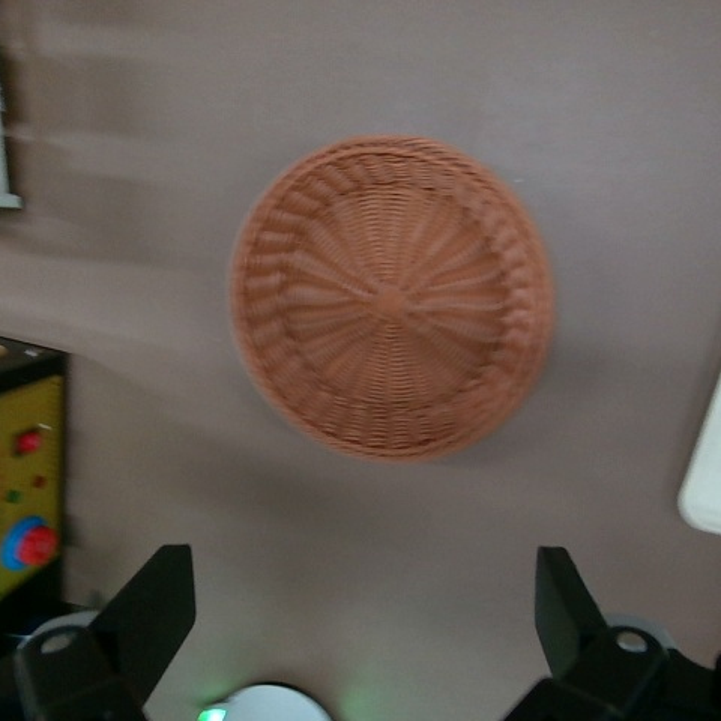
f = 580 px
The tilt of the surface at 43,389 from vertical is 3 deg.
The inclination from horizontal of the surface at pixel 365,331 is 1 deg.
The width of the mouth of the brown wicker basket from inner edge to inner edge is 10.9 in.
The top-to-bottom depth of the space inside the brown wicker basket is 1.9 in.
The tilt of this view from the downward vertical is 19 deg.
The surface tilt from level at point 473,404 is 46 deg.
